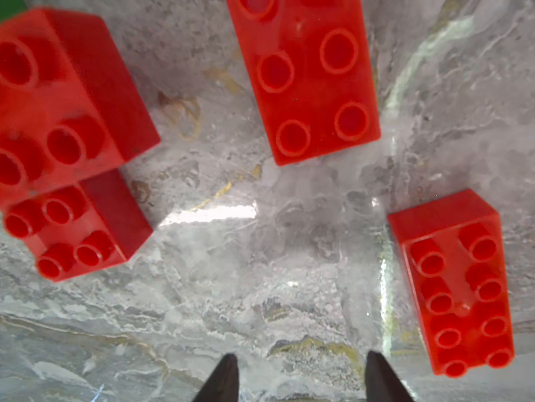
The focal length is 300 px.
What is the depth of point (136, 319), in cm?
14.1
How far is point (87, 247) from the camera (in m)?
0.103
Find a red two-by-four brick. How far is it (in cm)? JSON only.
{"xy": [447, 233], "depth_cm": 9.6}
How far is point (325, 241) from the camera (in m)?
0.121
